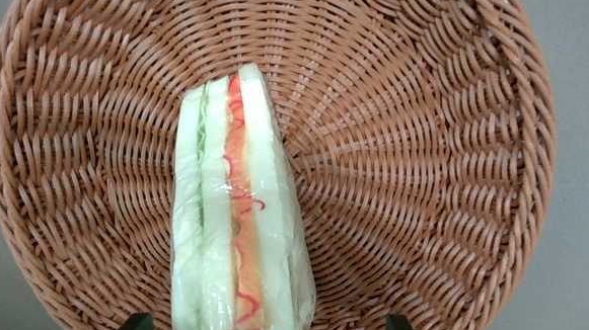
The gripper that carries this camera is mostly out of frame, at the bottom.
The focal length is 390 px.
Using the camera on my hand, how far up or down is the basket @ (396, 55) from where I point? [millimeters] Answer: Estimate: 121 millimetres up.
right of the claw: the basket? Answer: Yes.
Along the approach axis only, how far from the fingertips to the basket? [millimeters] Answer: Roughly 83 millimetres ahead of the tips.
